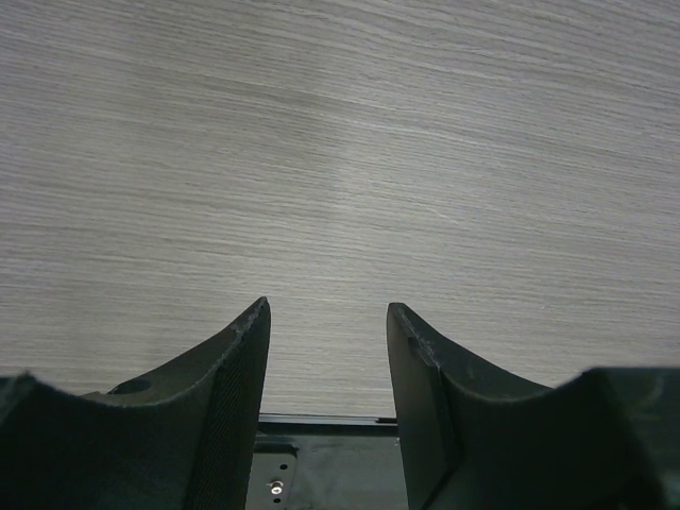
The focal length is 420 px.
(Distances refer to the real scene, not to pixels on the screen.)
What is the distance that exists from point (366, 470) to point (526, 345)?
0.563 feet

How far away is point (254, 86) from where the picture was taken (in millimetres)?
223

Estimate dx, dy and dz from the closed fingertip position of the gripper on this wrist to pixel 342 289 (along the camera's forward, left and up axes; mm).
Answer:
(134, -4, -4)

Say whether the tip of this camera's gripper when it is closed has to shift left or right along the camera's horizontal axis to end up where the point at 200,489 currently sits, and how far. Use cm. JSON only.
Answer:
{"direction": "left", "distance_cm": 2.1}

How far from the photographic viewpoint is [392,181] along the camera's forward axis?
25.7cm

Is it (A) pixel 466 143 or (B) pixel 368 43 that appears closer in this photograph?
(B) pixel 368 43

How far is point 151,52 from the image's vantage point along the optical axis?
0.209 m

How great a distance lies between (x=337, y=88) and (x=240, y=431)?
19.1cm

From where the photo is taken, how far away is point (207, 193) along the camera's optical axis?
24.3 cm

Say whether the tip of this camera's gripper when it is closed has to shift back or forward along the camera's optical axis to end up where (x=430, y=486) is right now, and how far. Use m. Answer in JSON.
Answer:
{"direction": "back", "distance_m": 0.066}

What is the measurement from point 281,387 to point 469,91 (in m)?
0.237

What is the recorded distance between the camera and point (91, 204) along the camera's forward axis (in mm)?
235

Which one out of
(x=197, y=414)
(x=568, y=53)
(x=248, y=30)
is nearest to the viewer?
(x=197, y=414)

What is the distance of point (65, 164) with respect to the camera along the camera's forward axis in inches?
8.84

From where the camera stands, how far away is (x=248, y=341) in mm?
104

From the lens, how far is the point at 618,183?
0.282m

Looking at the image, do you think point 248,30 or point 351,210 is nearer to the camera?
point 248,30

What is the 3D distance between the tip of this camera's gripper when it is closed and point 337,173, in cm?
12.2

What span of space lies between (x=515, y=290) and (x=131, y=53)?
28.4 cm

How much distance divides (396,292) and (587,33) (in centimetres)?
19.3

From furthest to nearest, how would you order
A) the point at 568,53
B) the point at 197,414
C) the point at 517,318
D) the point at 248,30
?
1. the point at 517,318
2. the point at 568,53
3. the point at 248,30
4. the point at 197,414

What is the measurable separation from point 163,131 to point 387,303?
0.177 m

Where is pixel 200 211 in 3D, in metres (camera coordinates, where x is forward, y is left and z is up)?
(0.247, 0.083, 0.027)

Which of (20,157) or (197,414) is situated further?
(20,157)

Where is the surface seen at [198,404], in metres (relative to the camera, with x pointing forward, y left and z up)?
(0.066, 0.023, -0.023)

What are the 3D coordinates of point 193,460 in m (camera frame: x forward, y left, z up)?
(0.064, 0.023, -0.032)

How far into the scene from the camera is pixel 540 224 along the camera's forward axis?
0.286 m
